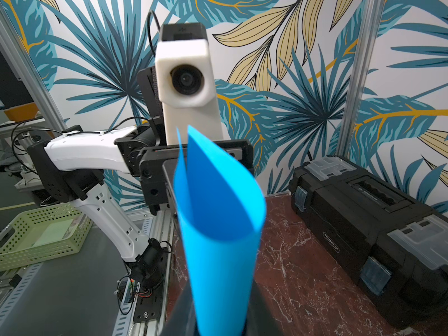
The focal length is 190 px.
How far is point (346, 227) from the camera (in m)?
0.467
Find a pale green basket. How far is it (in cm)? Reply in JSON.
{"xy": [23, 253], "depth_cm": 64.4}
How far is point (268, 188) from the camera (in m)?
0.869
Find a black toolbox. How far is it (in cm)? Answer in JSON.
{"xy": [417, 260], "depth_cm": 35.2}
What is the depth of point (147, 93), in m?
0.227
